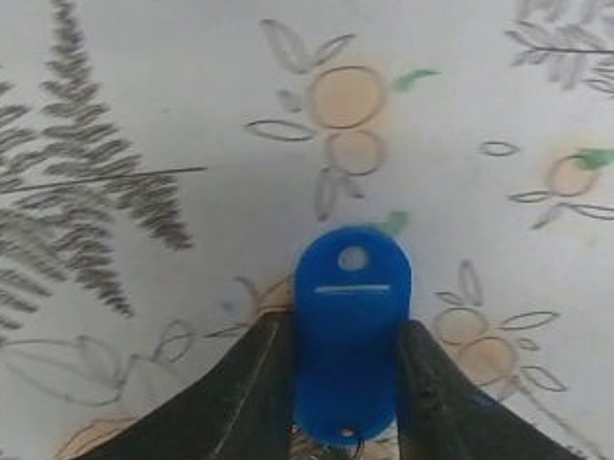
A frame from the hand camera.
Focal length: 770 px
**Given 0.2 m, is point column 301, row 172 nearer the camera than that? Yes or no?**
yes

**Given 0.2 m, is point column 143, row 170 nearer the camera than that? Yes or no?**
yes

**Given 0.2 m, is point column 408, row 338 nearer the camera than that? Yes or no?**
yes

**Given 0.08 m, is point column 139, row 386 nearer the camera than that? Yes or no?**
no

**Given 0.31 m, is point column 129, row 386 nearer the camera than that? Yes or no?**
yes

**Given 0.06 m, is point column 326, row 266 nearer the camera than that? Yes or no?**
no

